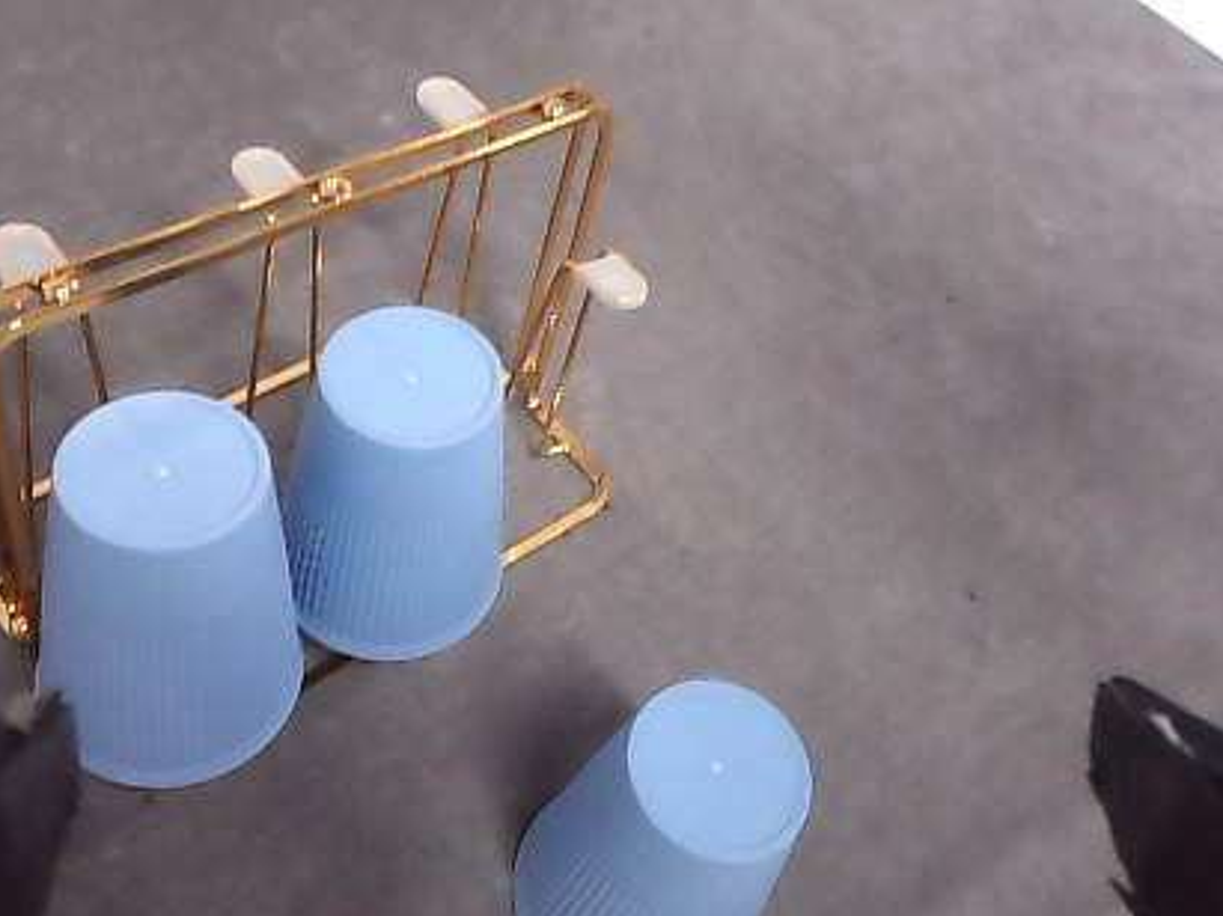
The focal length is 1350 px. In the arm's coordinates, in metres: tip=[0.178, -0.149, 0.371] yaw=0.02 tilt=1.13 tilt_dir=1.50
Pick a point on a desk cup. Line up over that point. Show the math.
Desk cup: pixel (659, 849)
Spot straight below the gripper: below the picture
Error right in the picture: about 0.062 m
Error up in the picture: about 0.106 m
Picture right, in the arm's axes = (cos(yaw), sin(yaw)) = (cos(0.02), sin(0.02)) = (1.000, 0.020)
Picture up, in the arm's axes = (-sin(yaw), cos(yaw)) = (-0.020, 1.000)
Move = error right * picture right + error up * picture up = 0.062 * (1.000, 0.020) + 0.106 * (-0.020, 1.000) = (0.060, 0.107) m
New position = tip + move = (0.178, -0.149) + (0.060, 0.107) = (0.238, -0.042) m
Length of the move = sqrt(0.060^2 + 0.107^2) = 0.123 m
Lined up before the move (within 0.02 m)? 0.123 >= 0.02, so no
